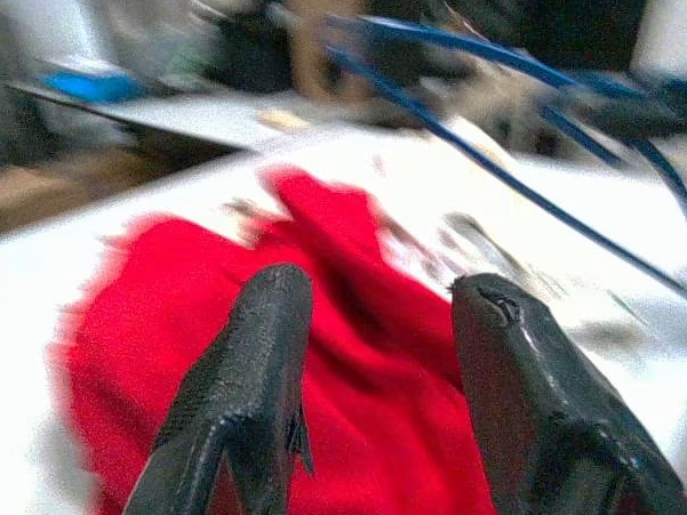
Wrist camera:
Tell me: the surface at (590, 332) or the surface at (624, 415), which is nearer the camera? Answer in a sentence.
Between the surface at (624, 415) and the surface at (590, 332), the nearer to the camera turns out to be the surface at (624, 415).

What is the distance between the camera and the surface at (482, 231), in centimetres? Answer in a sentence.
The distance between the lens and the surface at (482, 231) is 42.7 centimeters.

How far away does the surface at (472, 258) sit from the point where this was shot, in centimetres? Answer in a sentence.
The distance from the camera to the surface at (472, 258) is 39.2 centimeters.

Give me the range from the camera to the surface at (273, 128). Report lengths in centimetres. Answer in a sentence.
In camera coordinates, the surface at (273, 128) has a depth of 100.5 centimeters.

